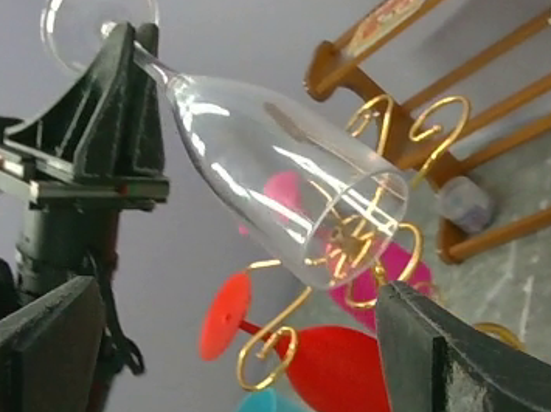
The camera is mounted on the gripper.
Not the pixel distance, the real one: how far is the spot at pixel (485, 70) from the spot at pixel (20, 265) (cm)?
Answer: It comes to 64.5 cm.
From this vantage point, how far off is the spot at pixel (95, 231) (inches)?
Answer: I'd estimate 13.5 in.
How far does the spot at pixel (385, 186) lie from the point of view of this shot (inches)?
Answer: Looks like 9.7 in.
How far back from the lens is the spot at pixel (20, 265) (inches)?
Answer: That's 13.9 in.
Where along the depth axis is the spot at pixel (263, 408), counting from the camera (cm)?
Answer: That's 70.9 cm.
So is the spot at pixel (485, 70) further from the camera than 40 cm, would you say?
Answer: yes
